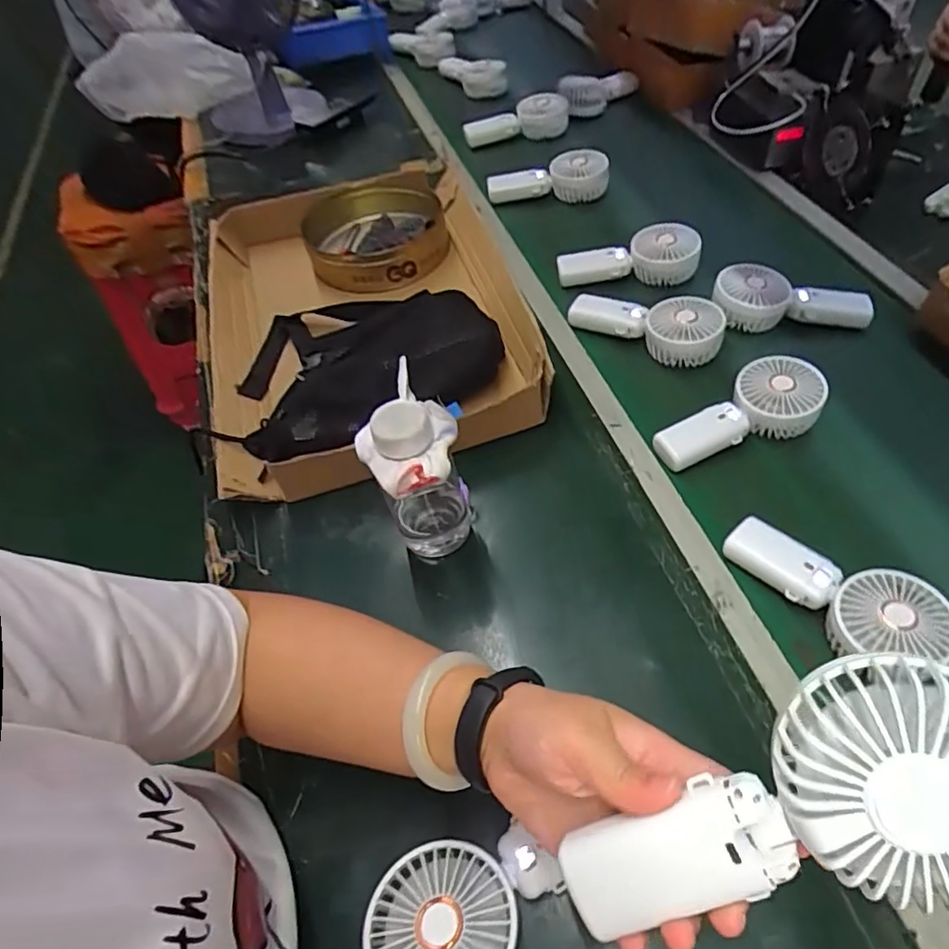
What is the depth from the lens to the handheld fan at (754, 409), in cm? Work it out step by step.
Edges: (652, 441), (829, 389)
True size across the line of sight: about 18.9 cm
Apparent size = sqrt((829 - 652)^2 + (441 - 389)^2) = 184 px
Focal length: about 580 px
Depth = focal length * true size / apparent size = 580 * 18.9 / 184 = 59.6 cm
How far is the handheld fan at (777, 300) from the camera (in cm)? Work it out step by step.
Edges: (712, 298), (870, 298)
True size across the line of sight: about 19.2 cm
Apparent size = 870 - 712 = 158 px
Depth = focal length * true size / apparent size = 580 * 19.2 / 158 = 70.5 cm
